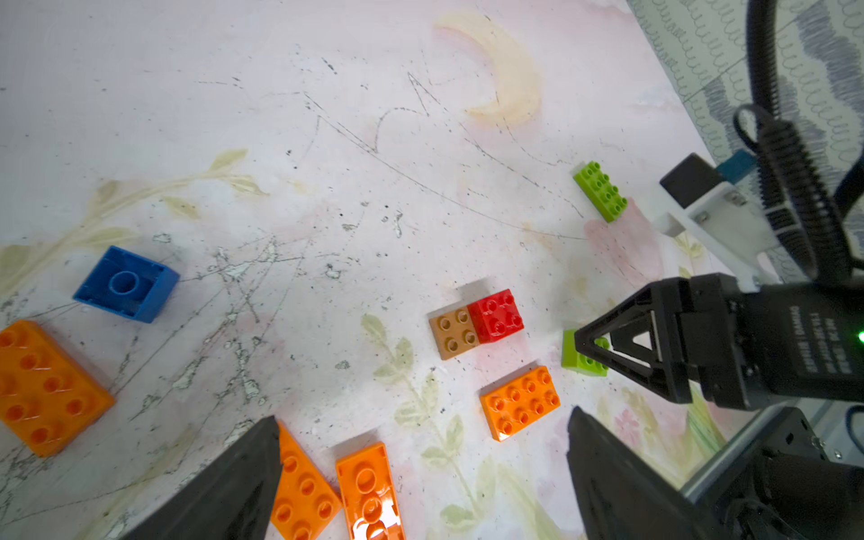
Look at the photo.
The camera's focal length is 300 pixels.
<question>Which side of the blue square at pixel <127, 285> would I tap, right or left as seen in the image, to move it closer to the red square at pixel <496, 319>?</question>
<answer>left</answer>
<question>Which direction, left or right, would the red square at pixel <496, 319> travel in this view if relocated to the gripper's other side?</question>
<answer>left</answer>
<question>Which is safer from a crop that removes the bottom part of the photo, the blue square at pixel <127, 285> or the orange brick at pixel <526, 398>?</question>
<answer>the blue square</answer>
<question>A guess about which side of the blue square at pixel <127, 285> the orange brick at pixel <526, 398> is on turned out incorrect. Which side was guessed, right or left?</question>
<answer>left</answer>
